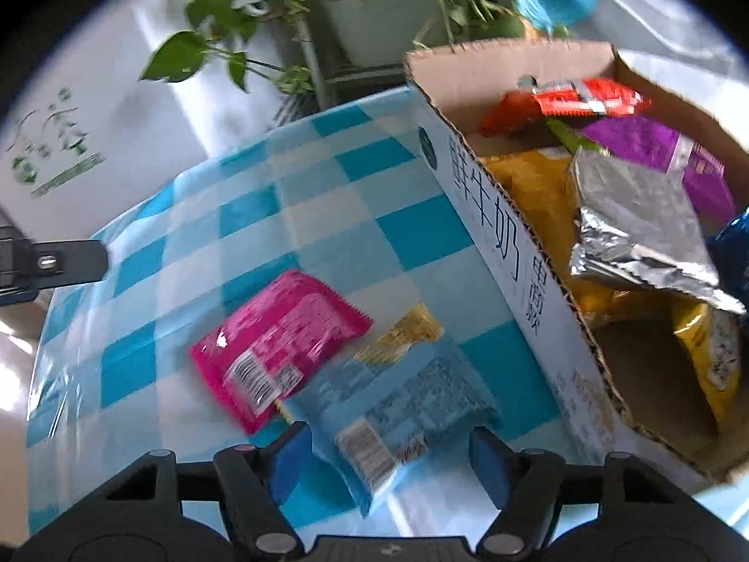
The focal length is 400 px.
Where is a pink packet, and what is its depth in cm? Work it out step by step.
Position in the image: (276, 347)
Opposite edges: (215, 397), (334, 291)
Apparent size = sqrt((334 - 215)^2 + (397 - 291)^2) = 159 px
Physical size: about 8.5 cm
Distance = focal length * physical size / apparent size = 400 * 8.5 / 159 = 21.4 cm
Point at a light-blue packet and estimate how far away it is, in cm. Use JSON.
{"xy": [398, 405], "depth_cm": 16.8}
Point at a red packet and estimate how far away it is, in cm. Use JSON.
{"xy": [583, 98], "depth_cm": 18.8}
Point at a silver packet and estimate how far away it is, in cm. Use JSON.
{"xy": [636, 230], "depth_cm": 11.7}
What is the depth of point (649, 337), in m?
0.171
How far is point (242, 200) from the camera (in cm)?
31.2
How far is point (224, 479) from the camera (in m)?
0.074
